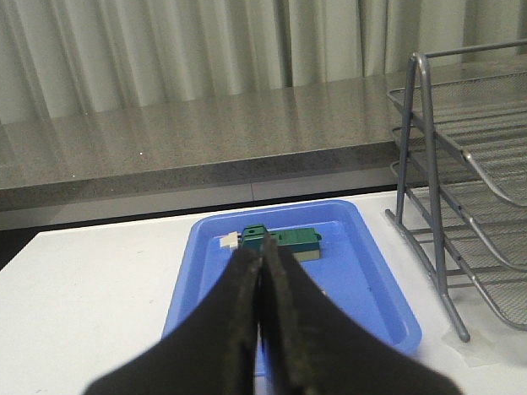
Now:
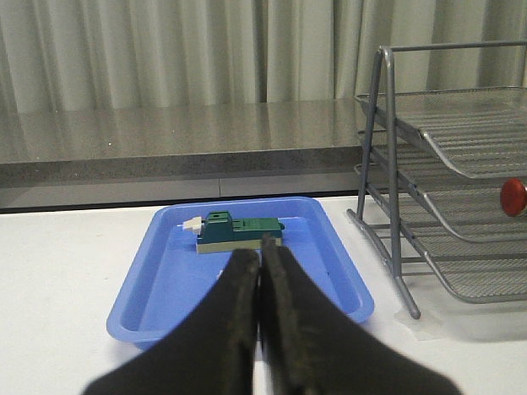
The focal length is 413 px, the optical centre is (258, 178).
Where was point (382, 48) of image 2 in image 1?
[415, 56]
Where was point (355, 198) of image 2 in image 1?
[393, 196]
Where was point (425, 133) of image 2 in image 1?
[468, 155]
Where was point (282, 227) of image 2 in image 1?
[319, 238]
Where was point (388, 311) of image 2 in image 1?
[434, 332]
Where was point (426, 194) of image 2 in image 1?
[471, 218]
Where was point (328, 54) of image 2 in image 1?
[355, 30]
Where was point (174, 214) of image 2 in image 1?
[210, 227]
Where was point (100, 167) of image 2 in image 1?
[133, 181]
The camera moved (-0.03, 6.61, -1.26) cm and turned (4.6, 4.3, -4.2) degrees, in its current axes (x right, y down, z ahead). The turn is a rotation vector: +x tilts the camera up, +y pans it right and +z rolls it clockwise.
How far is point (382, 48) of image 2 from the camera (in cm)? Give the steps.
In image 1: (415, 56)
Lens distortion: small
Corrected for the turn = (415, 56) rotated by (-4.6, -4.3, 4.2) degrees = (385, 104)
Shift in y = 104 - 48 = 56 px
Pixels from centre = 104 - 178 = -74 px
Depth = (focal length · move down - pixels from centre · move ahead) / shift = (413 · 6.61 - (-74) · (-1.26)) / 56 = (2729.93 - 93.24) / 56 = 2636.69 / 56 = 47.1 cm
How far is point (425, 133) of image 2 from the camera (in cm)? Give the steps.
In image 1: (468, 155)
Lens distortion: small
Corrected for the turn = (468, 155) rotated by (-4.6, -4.3, 4.2) degrees = (430, 202)
Shift in y = 202 - 133 = 69 px
Pixels from centre = 202 - 178 = 24 px
Depth = (focal length · move down - pixels from centre · move ahead) / shift = (413 · 6.61 - 24 · (-1.26)) / 69 = (2729.93 - (-30.24)) / 69 = 2760.17 / 69 = 40.0 cm
